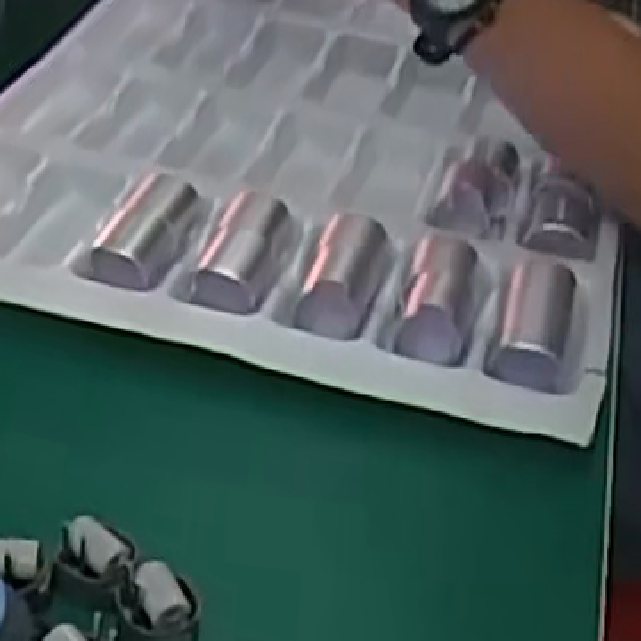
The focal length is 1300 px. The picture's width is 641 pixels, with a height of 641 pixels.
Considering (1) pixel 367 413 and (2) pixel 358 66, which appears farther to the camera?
(2) pixel 358 66

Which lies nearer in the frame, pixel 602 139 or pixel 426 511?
pixel 426 511

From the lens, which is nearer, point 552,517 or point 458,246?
point 552,517

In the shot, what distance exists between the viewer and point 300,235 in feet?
1.98

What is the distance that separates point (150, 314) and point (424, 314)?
0.362 feet

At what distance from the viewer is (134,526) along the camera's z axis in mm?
489

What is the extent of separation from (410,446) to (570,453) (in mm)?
60

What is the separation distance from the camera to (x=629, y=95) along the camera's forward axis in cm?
57.7

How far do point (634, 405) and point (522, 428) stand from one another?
11.60 inches

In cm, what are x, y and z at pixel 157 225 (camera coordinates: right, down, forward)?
(-7.0, -4.1, 55.8)

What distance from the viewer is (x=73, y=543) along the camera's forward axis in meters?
0.41

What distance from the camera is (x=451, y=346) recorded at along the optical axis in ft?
1.73

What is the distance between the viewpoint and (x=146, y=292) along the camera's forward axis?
0.54 meters

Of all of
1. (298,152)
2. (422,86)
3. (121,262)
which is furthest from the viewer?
(422,86)

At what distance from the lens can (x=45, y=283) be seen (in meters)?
0.53

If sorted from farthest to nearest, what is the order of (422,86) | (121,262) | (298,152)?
1. (422,86)
2. (298,152)
3. (121,262)

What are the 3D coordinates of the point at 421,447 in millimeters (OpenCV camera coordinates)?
(38, 48, 493)

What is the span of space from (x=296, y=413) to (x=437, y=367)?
0.06m

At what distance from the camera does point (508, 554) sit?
0.47 m

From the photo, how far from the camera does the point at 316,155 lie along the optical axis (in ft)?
2.22

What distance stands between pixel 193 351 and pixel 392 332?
0.284 feet

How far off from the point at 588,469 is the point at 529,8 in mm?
229

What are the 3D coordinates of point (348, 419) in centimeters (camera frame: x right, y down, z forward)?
(1.1, 3.8, 50.2)
